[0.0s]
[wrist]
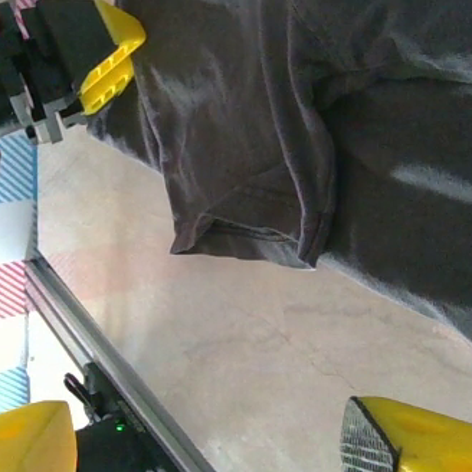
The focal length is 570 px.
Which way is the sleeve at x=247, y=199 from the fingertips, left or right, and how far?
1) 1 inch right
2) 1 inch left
1) 1 inch right
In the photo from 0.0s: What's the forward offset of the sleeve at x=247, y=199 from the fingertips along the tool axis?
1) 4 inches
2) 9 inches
2) 9 inches
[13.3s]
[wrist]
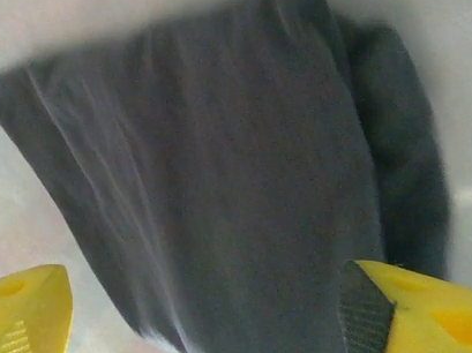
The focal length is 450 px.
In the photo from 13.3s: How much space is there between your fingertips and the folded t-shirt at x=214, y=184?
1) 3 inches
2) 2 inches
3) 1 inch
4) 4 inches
4) 4 inches
